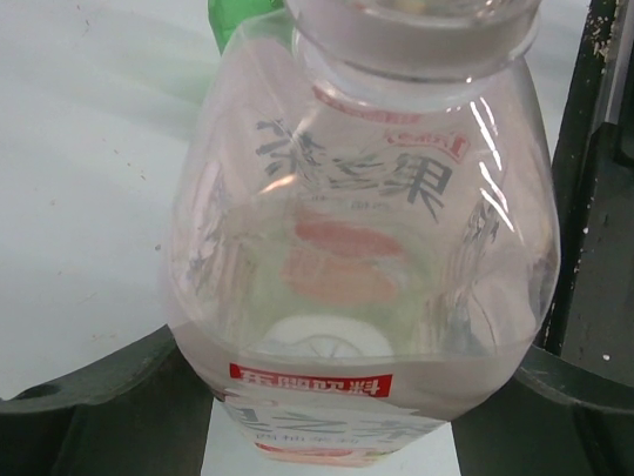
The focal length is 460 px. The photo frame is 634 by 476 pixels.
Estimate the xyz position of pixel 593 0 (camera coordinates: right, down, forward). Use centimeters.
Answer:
(25.0, -21.5, 40.6)

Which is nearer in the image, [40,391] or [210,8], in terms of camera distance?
[40,391]

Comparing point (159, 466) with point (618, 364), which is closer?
point (159, 466)

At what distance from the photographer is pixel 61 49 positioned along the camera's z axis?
38.4 centimetres

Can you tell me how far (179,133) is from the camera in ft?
1.169

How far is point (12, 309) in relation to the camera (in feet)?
1.022

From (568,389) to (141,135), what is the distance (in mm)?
348

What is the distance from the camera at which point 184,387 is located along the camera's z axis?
11.0cm

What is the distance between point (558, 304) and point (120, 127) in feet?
1.141

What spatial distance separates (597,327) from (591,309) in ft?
0.040

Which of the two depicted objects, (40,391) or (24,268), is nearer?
(40,391)

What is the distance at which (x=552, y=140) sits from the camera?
35.4 centimetres

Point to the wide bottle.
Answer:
(358, 259)

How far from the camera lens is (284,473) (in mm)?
275

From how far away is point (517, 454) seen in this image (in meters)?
0.083

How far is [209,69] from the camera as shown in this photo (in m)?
0.376

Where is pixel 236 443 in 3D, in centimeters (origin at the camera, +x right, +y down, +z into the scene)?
(-4.9, 12.6, 28.0)

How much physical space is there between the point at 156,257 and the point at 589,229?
311mm
